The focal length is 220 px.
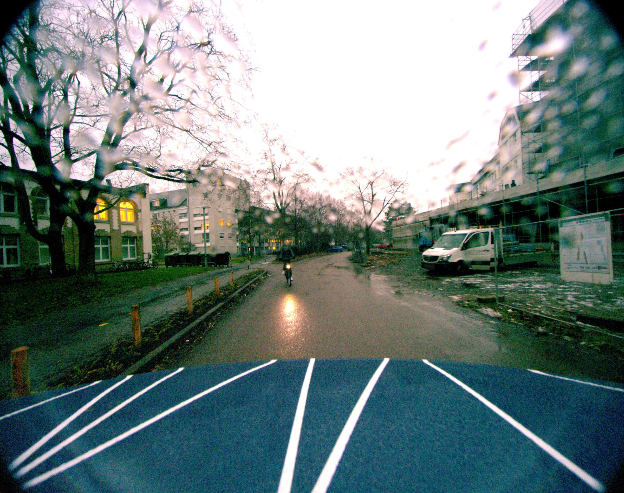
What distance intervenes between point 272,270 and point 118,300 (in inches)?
391

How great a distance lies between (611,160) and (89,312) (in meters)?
29.8

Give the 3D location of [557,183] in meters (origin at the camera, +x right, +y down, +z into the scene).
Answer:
(17.63, -4.71, 15.78)

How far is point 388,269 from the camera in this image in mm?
14420

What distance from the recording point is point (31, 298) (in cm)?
757

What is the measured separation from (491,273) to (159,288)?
15803 millimetres

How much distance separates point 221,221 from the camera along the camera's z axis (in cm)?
5581

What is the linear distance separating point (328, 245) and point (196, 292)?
50097 millimetres

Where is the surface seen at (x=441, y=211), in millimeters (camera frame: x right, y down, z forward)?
(16631, -4842, 28409)

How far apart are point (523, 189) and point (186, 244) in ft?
171

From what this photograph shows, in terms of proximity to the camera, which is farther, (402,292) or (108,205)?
(108,205)

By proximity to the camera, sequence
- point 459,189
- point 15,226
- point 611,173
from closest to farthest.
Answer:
1. point 611,173
2. point 15,226
3. point 459,189

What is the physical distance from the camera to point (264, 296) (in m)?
7.76

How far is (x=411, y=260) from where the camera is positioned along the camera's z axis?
62.5 ft

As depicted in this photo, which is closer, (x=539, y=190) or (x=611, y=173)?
(x=611, y=173)

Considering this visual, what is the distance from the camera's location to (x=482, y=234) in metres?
10.1

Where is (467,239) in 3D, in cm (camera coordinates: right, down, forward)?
(893, -56, 1266)

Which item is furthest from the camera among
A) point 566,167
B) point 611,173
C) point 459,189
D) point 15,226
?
point 459,189

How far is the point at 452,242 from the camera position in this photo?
494 inches

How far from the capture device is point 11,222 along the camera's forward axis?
14.9 m

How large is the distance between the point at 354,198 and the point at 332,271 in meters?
14.9

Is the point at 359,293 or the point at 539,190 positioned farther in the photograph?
the point at 539,190

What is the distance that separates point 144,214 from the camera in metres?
22.4
